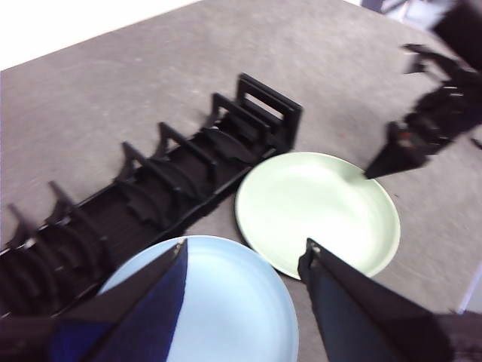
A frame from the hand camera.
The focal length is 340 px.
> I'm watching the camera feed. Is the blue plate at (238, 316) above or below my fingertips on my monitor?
The blue plate at (238, 316) appears below the fingertips in the frame.
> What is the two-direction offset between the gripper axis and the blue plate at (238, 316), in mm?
It's 9 mm left and 193 mm down in the gripper's frame.
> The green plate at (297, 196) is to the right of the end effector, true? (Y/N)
Y
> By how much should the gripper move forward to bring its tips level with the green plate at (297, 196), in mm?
The green plate at (297, 196) is 320 mm ahead.
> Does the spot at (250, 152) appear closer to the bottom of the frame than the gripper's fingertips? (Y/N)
N.
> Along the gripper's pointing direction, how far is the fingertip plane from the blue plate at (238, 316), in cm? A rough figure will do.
18 cm forward.
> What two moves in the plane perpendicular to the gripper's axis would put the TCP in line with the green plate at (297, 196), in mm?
It's 69 mm right and 113 mm down.
